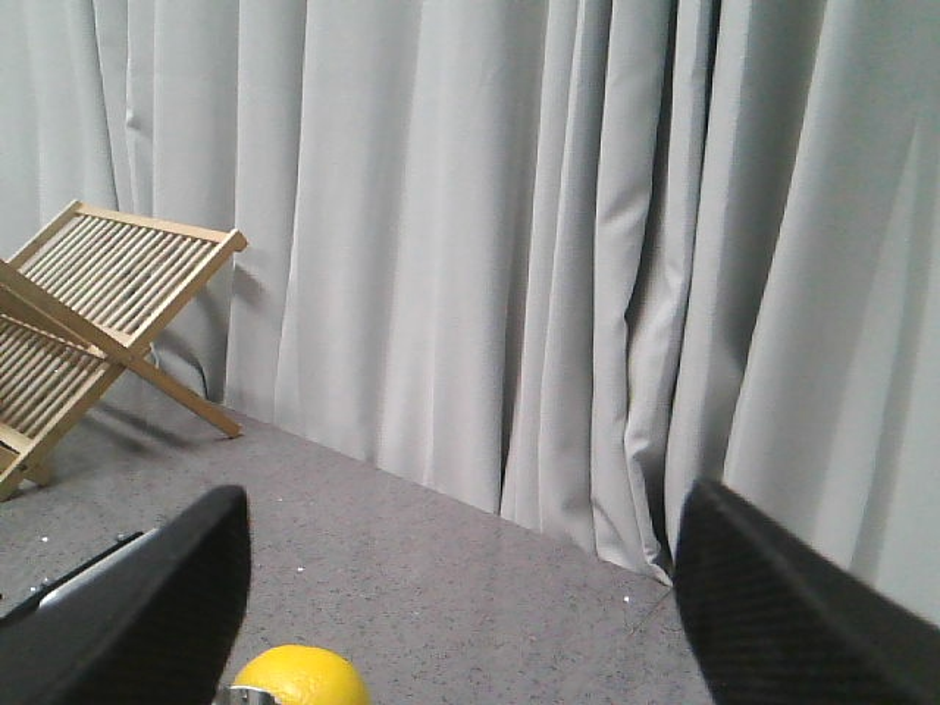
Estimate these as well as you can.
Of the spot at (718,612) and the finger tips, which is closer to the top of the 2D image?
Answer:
the finger tips
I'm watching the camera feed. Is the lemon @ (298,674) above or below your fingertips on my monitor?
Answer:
below
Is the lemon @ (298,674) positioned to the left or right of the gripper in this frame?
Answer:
left
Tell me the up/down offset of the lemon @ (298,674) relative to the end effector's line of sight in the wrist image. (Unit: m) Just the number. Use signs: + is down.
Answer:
+0.261
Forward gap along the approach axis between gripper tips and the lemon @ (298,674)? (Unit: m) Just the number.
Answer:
0.229
